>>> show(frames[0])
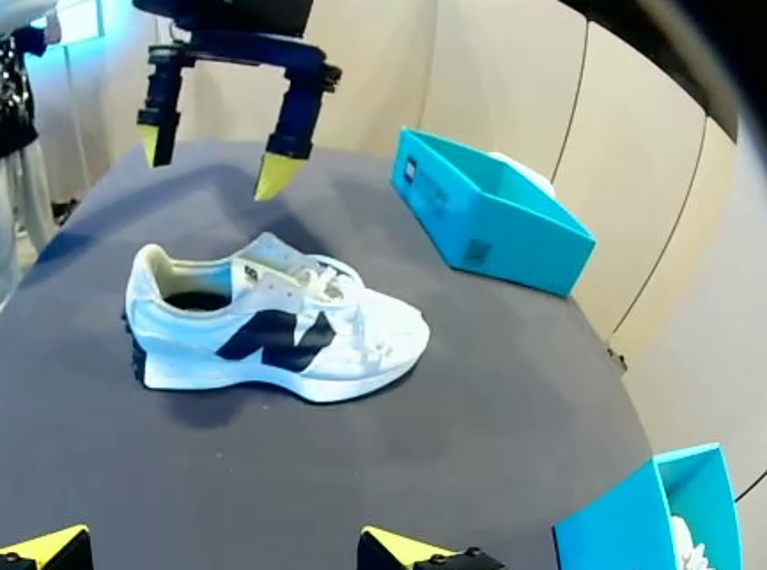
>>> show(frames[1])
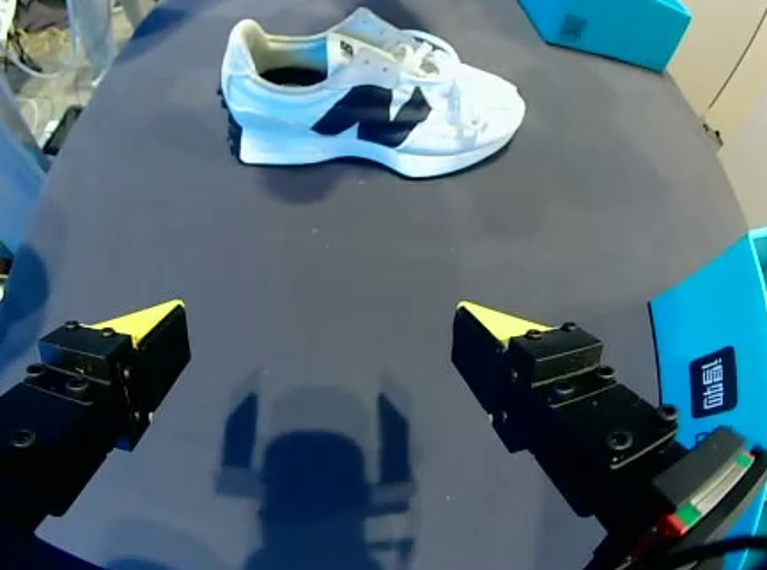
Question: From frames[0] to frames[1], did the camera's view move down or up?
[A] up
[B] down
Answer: [B]

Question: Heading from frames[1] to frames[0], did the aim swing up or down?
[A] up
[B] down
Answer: [A]

